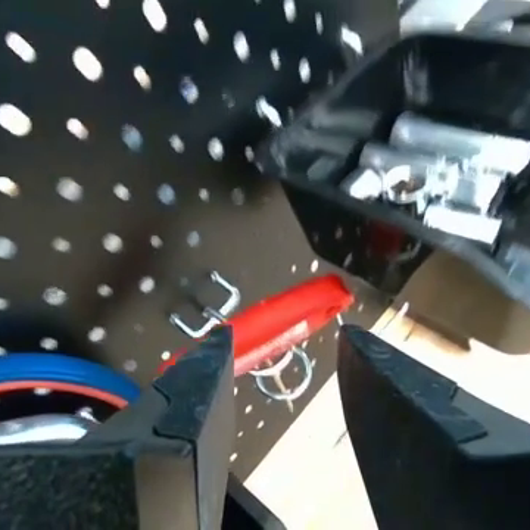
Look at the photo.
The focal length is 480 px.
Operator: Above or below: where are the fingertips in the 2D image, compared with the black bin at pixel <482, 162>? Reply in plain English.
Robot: The fingertips appear below the black bin at pixel <482, 162> in the 2D image.
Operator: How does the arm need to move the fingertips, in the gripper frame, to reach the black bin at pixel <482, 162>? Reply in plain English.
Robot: 8.3 cm right, 3.1 cm up and 9.7 cm forward in the hand's frame.
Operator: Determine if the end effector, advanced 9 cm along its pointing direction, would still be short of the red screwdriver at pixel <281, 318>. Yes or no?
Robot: No.
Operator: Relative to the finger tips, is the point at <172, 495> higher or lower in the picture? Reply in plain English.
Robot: In the picture, the point at <172, 495> appears lower than the finger tips.
